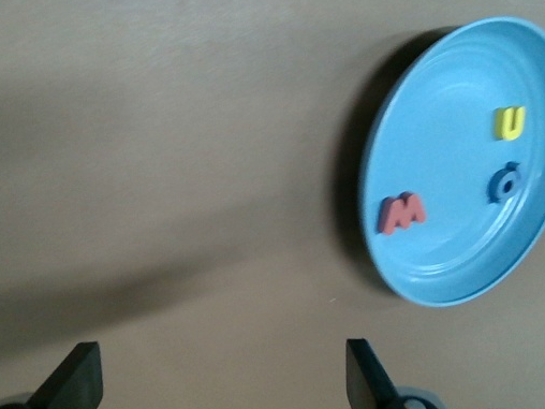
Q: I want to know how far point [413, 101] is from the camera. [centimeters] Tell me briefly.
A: It's 26.5 cm away.
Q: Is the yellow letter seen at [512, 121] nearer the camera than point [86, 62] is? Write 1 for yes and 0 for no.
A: 0
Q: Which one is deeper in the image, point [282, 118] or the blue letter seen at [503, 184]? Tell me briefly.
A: Probably the blue letter seen at [503, 184].
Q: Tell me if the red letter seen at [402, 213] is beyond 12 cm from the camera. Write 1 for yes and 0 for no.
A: 1
